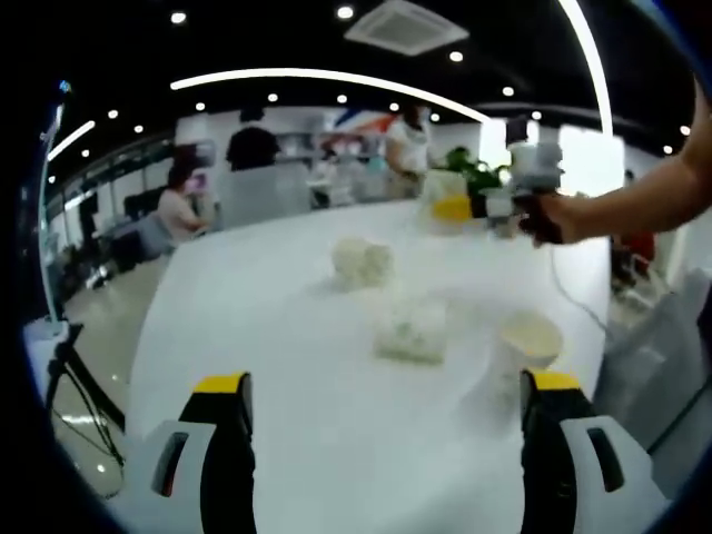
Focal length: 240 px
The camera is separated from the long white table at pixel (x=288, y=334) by 331 mm.
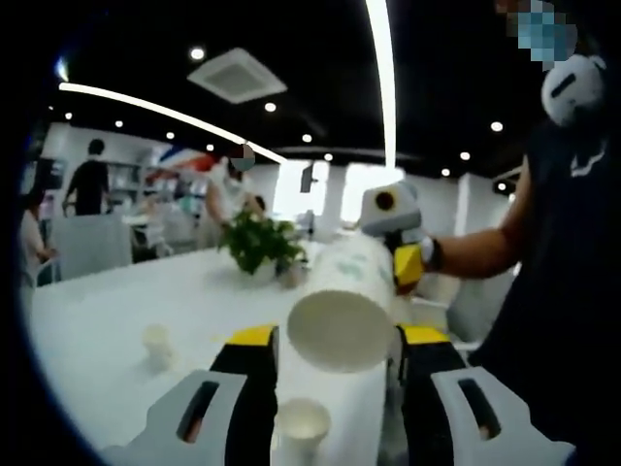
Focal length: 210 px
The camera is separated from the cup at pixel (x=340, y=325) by 86 mm.
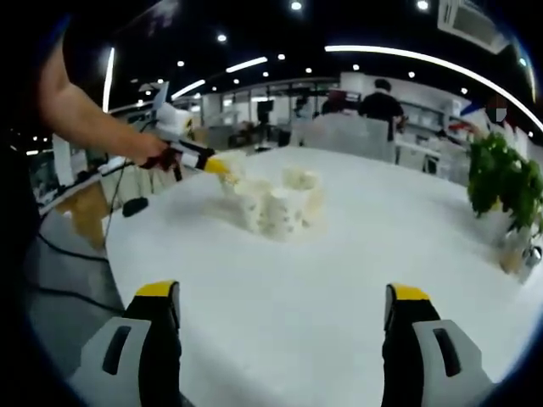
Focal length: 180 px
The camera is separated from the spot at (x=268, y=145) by 5073 mm.
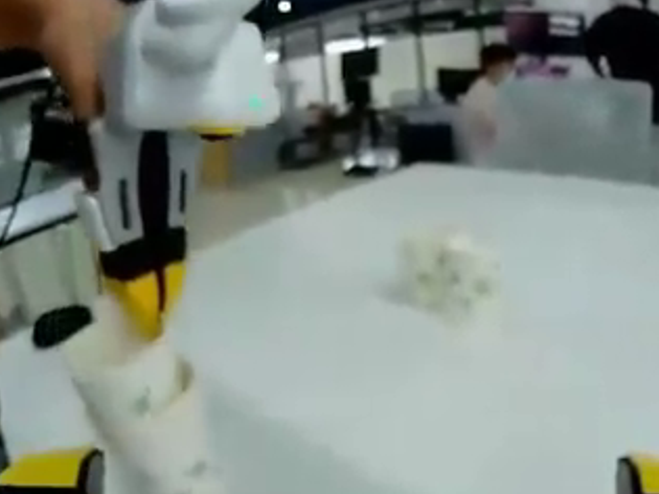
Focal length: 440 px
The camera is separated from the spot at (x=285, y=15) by 5637 mm.
